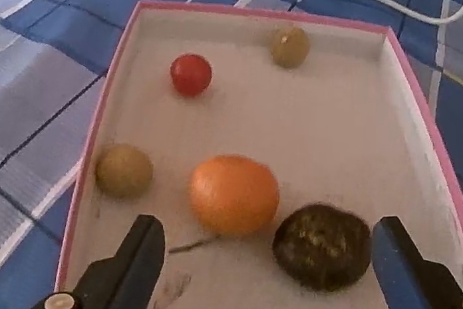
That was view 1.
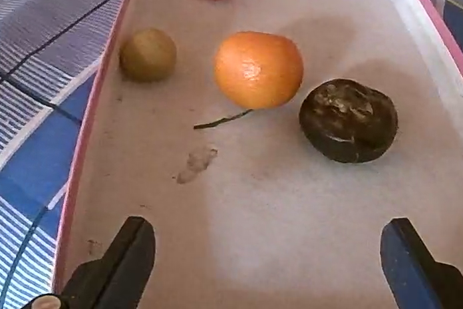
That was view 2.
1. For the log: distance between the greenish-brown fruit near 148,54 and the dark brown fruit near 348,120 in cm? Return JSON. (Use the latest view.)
{"answer_cm": 10.0}
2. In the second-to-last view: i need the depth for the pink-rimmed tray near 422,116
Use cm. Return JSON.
{"answer_cm": 24.1}
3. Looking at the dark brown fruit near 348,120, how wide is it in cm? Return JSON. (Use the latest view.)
{"answer_cm": 4.5}
